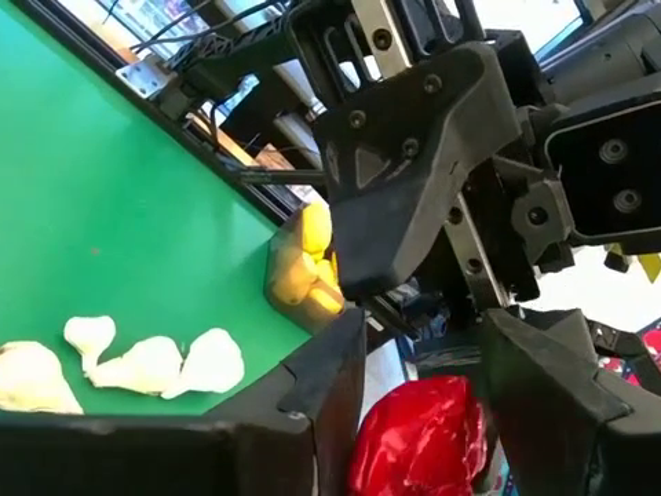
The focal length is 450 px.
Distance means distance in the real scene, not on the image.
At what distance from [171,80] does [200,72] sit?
71 millimetres

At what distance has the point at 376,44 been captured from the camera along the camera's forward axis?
0.14 meters

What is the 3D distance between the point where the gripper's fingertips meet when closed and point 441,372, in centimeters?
3.8

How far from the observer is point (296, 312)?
632 millimetres

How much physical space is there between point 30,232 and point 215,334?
7.02 inches

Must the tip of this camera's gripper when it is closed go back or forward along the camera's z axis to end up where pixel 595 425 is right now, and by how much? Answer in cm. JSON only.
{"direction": "back", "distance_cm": 5.5}

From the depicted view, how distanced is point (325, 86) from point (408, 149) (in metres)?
0.04

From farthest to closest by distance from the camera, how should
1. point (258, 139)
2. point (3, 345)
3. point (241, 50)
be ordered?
point (258, 139)
point (241, 50)
point (3, 345)

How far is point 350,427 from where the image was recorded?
0.287 feet

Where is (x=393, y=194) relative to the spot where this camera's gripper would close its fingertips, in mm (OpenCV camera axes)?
(-4, -33, 2)

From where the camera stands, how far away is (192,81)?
0.68m

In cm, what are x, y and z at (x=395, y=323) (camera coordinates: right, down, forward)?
(14.1, 16.1, 94.5)

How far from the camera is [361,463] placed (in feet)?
0.29

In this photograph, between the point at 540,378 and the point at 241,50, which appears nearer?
the point at 540,378

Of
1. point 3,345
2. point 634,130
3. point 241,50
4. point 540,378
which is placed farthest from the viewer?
point 241,50

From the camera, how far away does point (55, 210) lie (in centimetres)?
44.2

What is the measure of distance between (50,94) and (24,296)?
0.30 metres

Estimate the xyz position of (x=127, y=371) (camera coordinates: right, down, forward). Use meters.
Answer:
(-0.159, 0.097, 0.363)

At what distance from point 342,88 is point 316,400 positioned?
4.87 inches

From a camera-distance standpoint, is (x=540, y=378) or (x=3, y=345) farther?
(x=3, y=345)

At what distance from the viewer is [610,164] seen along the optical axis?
0.15 meters

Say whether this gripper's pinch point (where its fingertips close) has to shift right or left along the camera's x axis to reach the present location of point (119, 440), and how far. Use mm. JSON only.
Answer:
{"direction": "left", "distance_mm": 37}

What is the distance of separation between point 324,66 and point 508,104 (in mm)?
67

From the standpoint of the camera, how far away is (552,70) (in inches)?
7.92

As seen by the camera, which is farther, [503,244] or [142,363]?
[142,363]

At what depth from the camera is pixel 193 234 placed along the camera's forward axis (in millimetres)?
593

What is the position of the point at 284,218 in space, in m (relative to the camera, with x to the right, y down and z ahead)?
(-0.081, -0.053, 0.812)
